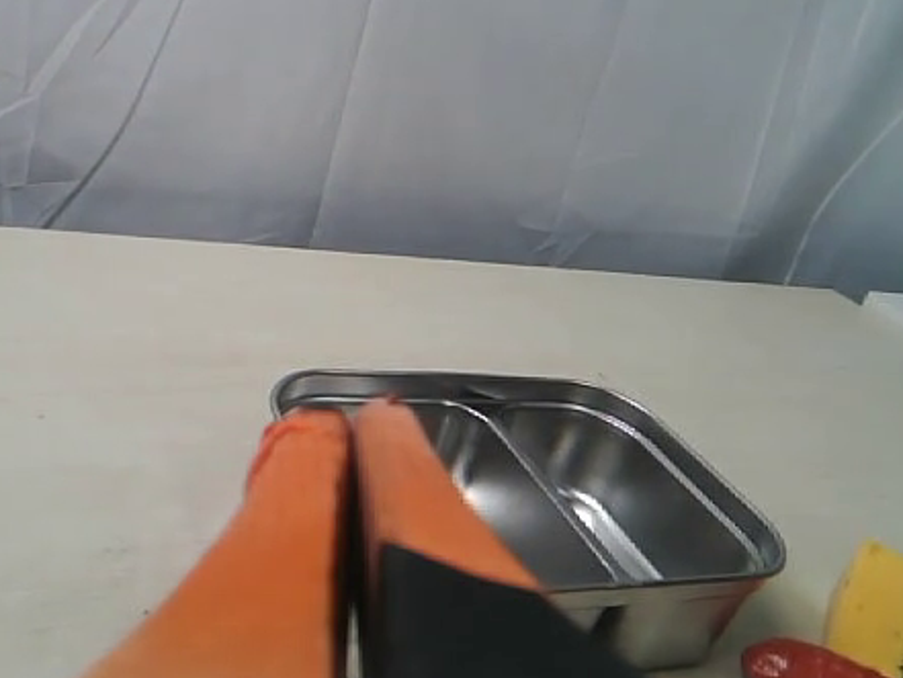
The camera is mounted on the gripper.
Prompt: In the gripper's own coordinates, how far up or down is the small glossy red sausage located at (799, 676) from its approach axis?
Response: Move 26.2 cm down.

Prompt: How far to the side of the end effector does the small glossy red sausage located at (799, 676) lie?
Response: Should be 19.2 cm to the right.

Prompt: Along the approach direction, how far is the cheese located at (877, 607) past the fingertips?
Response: Estimated 26.6 cm.

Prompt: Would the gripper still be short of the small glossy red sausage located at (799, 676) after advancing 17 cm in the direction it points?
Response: yes

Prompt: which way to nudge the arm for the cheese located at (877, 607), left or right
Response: Confirmed: right.

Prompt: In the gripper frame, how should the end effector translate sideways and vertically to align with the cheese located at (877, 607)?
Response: You'd move 24.0 cm to the right and 25.5 cm down.

